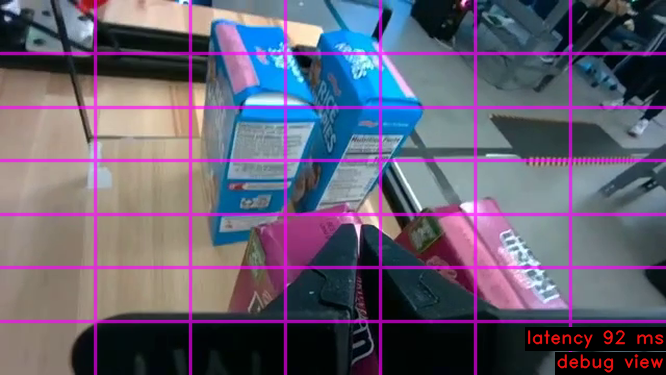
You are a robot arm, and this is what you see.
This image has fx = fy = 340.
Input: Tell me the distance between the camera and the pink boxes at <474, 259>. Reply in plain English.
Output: The camera is separated from the pink boxes at <474, 259> by 5.1 in.
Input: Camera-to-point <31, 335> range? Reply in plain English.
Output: The z-distance from the camera to point <31, 335> is 8.0 in.
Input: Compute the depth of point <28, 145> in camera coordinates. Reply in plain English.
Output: The camera depth at point <28, 145> is 10.9 in.
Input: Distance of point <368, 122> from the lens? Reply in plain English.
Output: Seen from the camera, point <368, 122> lies at a depth of 7.2 in.
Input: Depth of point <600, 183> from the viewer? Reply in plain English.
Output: In this image, the depth of point <600, 183> is roughly 91.4 in.
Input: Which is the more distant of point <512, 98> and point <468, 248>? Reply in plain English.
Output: Between point <512, 98> and point <468, 248>, the one lying at greater depth is point <512, 98>.
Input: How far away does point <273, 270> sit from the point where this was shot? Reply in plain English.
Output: The picture puts point <273, 270> at a depth of 4.0 in.
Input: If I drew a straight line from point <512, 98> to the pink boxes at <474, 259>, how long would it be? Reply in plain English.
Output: The distance of point <512, 98> from the pink boxes at <474, 259> is about 120.0 in.
